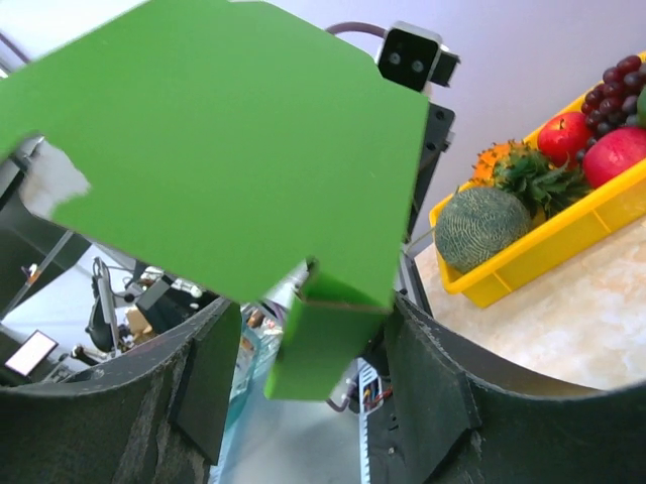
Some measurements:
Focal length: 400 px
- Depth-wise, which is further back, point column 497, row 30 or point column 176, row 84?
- point column 497, row 30
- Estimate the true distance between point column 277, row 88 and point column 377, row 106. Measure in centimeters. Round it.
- Somewhere around 4 centimeters.
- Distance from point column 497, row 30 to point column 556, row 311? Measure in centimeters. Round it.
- My estimate is 47 centimeters.
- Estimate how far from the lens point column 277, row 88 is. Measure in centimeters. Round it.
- Close to 15 centimeters.
